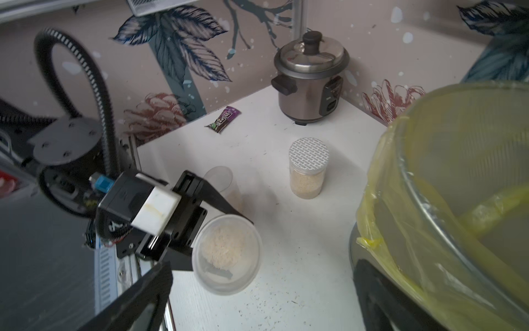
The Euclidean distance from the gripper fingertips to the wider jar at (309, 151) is 13 inches.
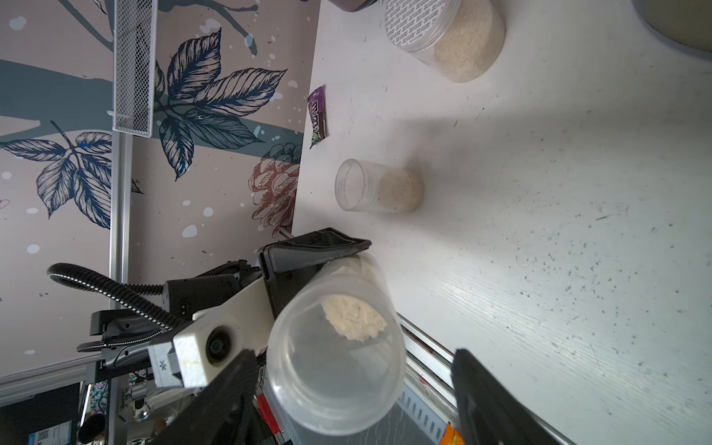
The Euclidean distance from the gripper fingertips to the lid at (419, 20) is 11 inches.
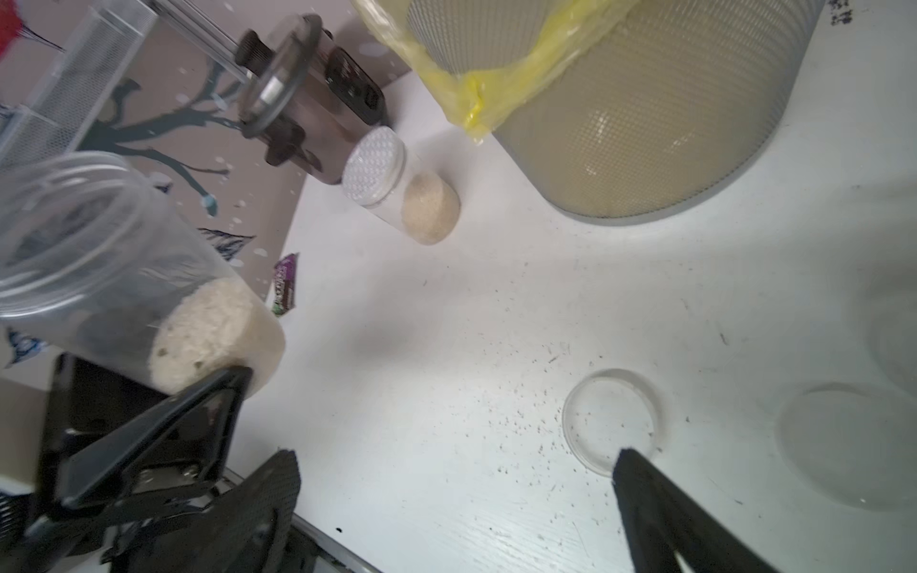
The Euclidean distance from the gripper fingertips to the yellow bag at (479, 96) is 7 inches.
